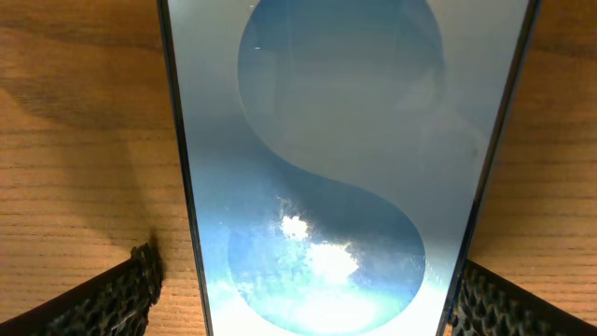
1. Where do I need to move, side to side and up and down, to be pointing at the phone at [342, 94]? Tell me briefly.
Jog 0.4 inches to the right and 2.2 inches up.
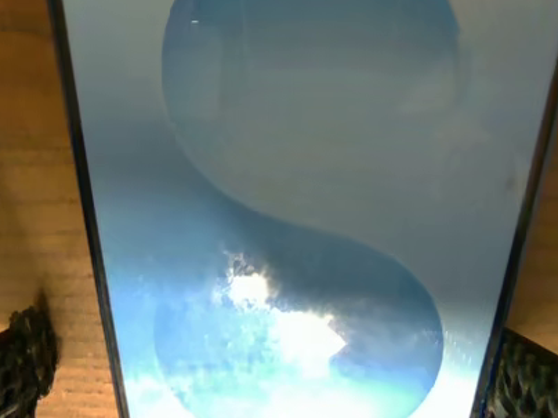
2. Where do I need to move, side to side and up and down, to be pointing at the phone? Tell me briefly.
Jog 0.4 inches to the right and 2.3 inches up.
